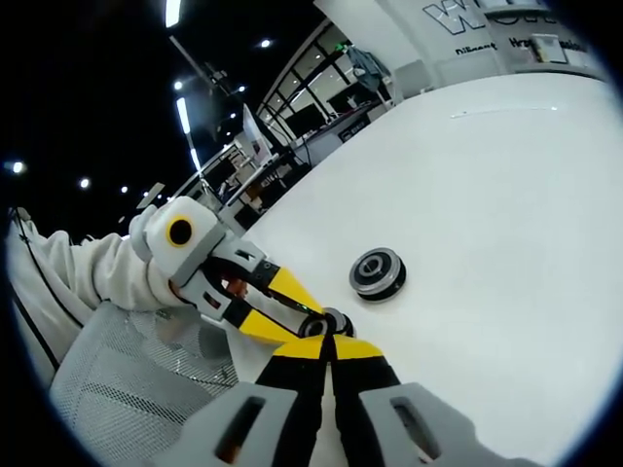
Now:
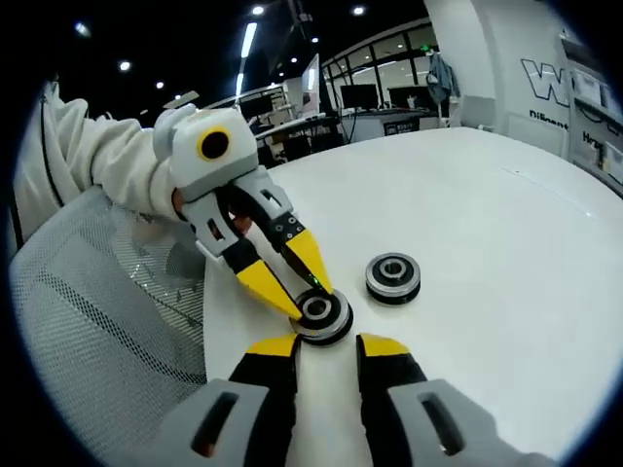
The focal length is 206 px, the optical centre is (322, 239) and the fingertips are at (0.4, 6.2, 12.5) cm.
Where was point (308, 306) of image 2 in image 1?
[309, 332]
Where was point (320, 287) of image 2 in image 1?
[311, 311]
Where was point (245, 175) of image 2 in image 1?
[218, 244]
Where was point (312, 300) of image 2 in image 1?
[311, 325]
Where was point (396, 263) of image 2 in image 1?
[373, 259]
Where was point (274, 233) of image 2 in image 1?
[257, 282]
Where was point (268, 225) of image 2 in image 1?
[250, 278]
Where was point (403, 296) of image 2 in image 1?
[390, 286]
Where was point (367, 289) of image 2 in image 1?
[358, 294]
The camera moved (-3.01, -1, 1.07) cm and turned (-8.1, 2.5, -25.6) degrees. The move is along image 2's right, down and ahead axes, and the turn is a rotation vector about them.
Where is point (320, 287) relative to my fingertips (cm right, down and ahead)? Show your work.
Same point in image 1: (311, 311)
Lens distortion: small
Without the rotation = (311, 311) rotated by (8.1, -2.5, 25.6) degrees = (280, 268)
Shift in x = 280 - 320 = -40 px
Pixels from centre = 280 - 322 = -42 px
Depth = (focal length × move right - pixels from centre × move ahead) / shift = (206 × (-3.01) - (-42) × 1.07) / (-40) = (-620.06 - (-44.94)) / (-40) = -575.12 / (-40) = 14.4 cm
Right of the camera = (x - centre x) × depth / focal length = (320 - 322) × 14.4 / 206 = -0.1 cm
Down from the camera = (y - centre y) × depth / focal length = (287 - 239) × 14.4 / 206 = 3.4 cm
From the fingertips = (right, down, depth) - fingertips = (-0.1, 3.4, 14.4) - (0.4, 6.2, 12.5) = (-0.5, -2.8, 1.9) cm
Is that point where the fingertips would close? no
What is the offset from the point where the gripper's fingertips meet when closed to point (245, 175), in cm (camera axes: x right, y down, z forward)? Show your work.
Same point in image 1: (218, 244)
Lens distortion: too large to triangulate
Estimated depth ≈ 16.4 cm
Right of the camera ≈ -6.6 cm
Down from the camera ≈ -5.5 cm
From the fingertips = (right, down, depth) - fingertips = (-6.6, -5.5, 16.4) - (0.4, 6.2, 12.5) = (-7.0, -11.7, 3.9) cm
Is that point where the fingertips would close? no
